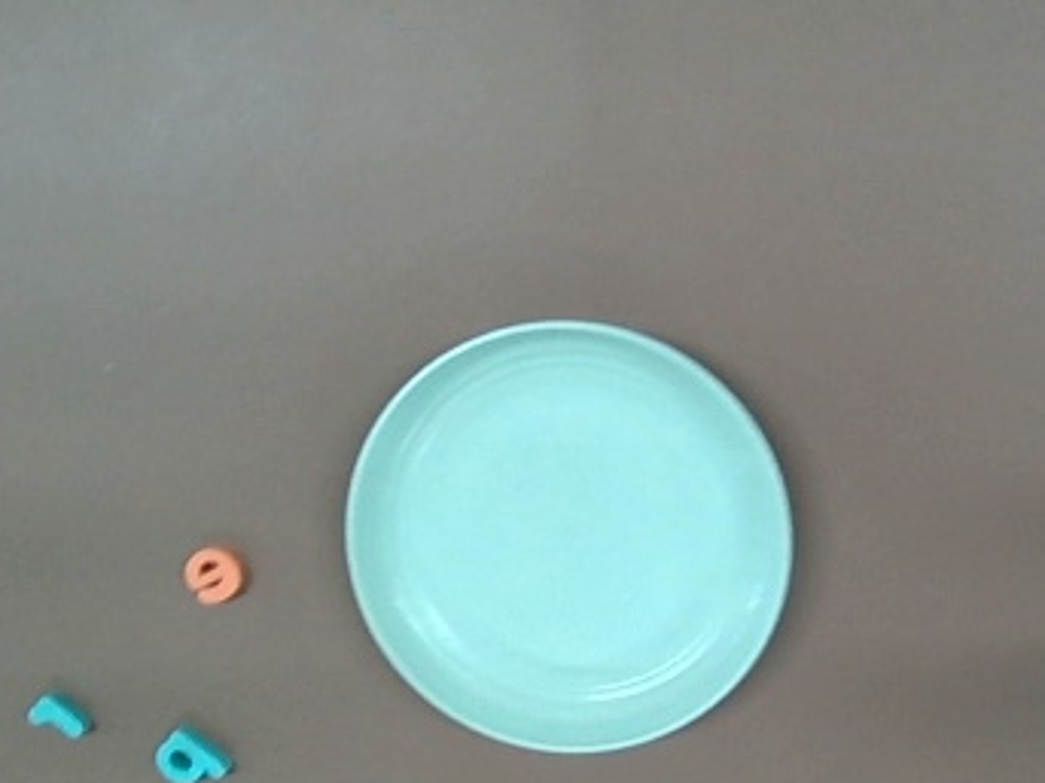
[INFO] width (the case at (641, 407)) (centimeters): Not in the image
